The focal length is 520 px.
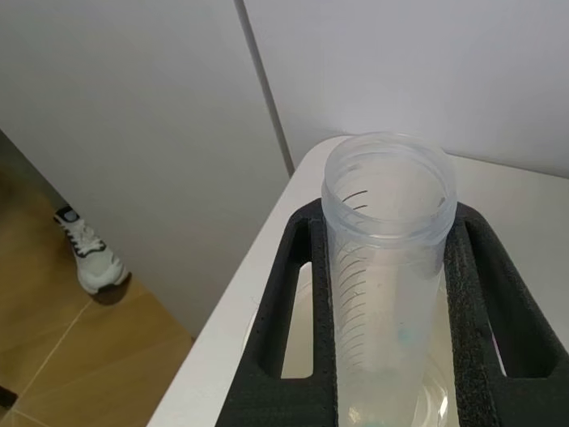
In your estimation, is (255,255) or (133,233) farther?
(133,233)

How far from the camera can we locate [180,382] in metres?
0.274

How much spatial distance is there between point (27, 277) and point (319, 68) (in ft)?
4.136

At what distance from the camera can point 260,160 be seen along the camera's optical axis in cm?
44.6

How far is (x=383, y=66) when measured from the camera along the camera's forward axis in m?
0.297

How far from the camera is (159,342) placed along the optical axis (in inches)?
45.62

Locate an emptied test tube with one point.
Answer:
[388, 270]

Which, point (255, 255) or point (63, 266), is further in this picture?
point (63, 266)

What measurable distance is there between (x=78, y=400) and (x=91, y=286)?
25.4 cm

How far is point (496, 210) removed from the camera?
0.299 meters

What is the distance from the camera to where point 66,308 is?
4.201 feet

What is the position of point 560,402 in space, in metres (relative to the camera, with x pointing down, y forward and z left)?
(0.027, 0.070, -0.039)

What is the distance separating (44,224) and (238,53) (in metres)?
1.266

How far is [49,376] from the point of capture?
118.4 cm

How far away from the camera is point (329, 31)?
0.295m

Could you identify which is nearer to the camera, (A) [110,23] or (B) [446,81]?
(B) [446,81]

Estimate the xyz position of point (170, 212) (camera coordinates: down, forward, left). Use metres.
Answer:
(0.000, 0.645, 0.134)

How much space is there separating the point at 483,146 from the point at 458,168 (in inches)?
0.85
